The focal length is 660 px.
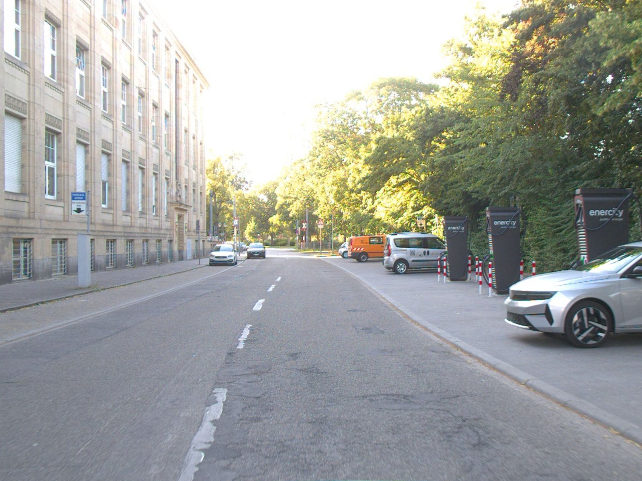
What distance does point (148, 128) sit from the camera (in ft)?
135

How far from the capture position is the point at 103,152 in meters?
32.7

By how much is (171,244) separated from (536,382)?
42004 mm

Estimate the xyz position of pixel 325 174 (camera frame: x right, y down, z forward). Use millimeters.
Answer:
(564, -7005, 72989)

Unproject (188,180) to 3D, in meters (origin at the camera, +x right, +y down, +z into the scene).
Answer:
(-10.81, -4.69, 53.83)

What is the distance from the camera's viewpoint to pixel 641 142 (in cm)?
1696

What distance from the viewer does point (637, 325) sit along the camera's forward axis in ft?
30.5

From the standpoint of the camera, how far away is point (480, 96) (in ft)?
76.1

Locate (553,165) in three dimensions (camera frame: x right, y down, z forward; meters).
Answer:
(8.02, -2.48, 22.51)

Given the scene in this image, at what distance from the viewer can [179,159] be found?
50543mm

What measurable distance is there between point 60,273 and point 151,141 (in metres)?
16.3

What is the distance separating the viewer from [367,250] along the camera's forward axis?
5068 cm

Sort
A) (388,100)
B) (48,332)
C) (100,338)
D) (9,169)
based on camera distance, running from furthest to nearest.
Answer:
(388,100) > (9,169) > (48,332) > (100,338)

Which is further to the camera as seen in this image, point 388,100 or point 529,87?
point 388,100

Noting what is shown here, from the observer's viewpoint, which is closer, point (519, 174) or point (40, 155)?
point (40, 155)

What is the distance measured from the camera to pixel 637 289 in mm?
9310

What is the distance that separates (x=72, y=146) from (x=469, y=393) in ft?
82.2

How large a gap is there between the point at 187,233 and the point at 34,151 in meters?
27.0

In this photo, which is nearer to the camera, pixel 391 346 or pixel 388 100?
pixel 391 346

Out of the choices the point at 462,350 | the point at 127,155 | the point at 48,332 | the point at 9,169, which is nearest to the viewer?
the point at 462,350

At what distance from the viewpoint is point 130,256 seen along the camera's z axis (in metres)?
37.3

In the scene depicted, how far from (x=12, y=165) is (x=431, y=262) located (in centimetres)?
1833

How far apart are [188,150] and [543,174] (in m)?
36.3
